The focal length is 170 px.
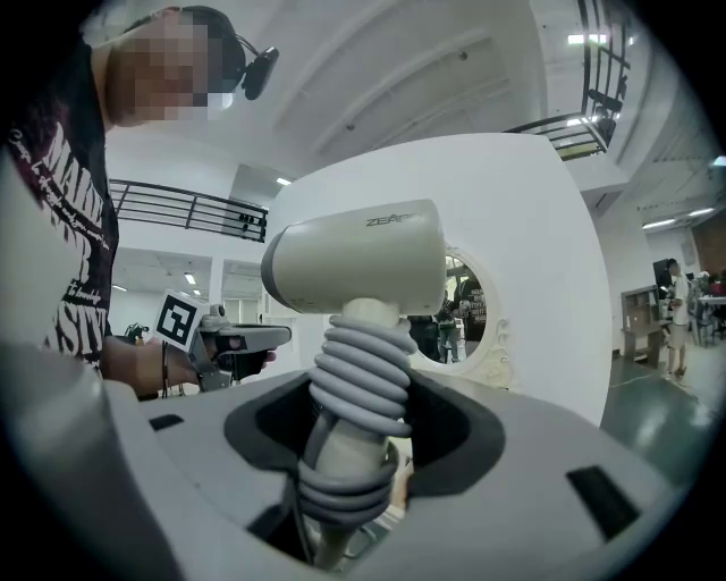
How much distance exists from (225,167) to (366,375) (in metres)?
4.99

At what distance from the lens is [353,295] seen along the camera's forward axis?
0.10m

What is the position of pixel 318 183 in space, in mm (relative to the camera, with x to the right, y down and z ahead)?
(-528, -1218, 1793)

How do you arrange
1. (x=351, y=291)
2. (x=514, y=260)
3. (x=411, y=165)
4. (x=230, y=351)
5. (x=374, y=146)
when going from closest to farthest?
1. (x=351, y=291)
2. (x=230, y=351)
3. (x=514, y=260)
4. (x=411, y=165)
5. (x=374, y=146)

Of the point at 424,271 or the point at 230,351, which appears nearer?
the point at 424,271

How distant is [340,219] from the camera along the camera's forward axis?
4.08 inches

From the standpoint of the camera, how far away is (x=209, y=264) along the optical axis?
8.033 feet

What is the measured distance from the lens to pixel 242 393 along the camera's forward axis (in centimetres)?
6.2

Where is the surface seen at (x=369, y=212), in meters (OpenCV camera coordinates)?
(0.004, -0.046, 0.100)

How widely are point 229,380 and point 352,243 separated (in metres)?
0.26

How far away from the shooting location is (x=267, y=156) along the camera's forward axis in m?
3.22

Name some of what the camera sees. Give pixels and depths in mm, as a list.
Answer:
- handle [357, 392]: 78 mm

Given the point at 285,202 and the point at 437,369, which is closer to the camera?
the point at 437,369

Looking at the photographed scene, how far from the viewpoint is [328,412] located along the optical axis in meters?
0.08

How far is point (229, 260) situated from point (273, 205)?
4.304 ft

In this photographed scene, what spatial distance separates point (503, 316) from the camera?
60.7 cm

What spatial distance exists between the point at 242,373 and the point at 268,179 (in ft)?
16.70

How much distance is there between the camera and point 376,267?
94 millimetres
